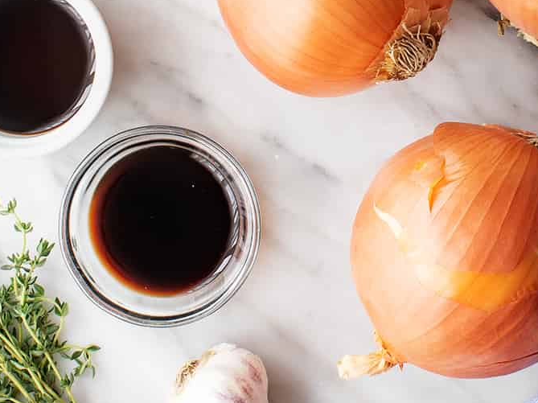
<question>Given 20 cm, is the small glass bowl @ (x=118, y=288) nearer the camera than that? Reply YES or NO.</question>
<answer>NO</answer>
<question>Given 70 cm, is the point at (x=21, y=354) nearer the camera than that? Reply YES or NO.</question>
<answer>YES</answer>
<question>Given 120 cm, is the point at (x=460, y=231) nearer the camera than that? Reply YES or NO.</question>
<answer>YES</answer>
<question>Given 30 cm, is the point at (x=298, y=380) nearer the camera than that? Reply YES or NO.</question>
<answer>NO</answer>
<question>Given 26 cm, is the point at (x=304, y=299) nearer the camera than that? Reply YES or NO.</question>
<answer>NO</answer>
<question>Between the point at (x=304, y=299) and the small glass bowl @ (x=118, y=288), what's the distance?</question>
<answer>Estimated: 7 cm.</answer>
